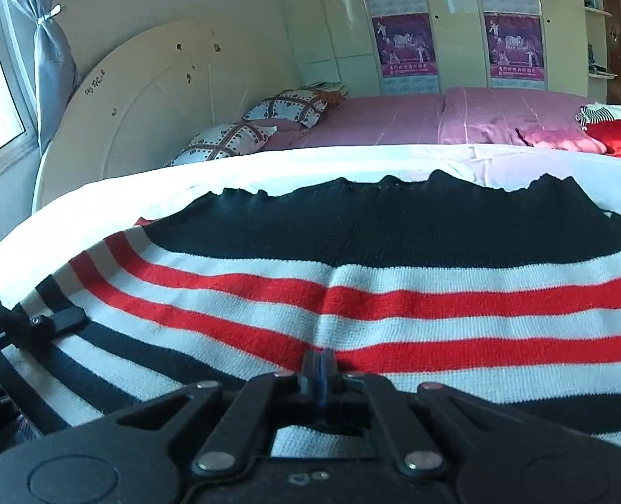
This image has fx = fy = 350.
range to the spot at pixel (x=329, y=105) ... 170.3 cm
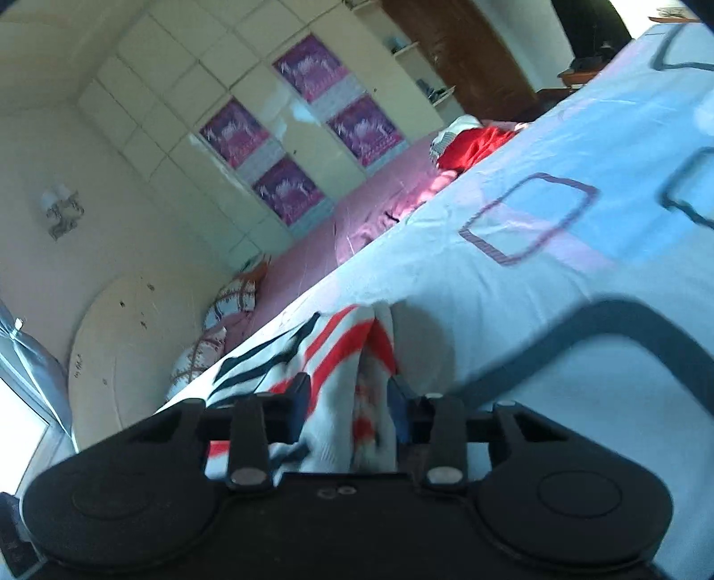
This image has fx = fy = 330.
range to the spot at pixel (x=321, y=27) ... 178.8 cm
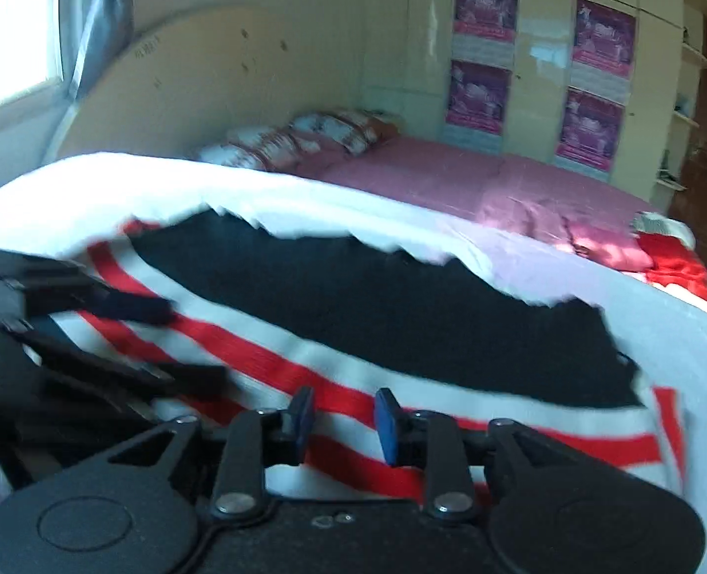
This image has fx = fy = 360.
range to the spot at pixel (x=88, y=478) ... 5.1 cm
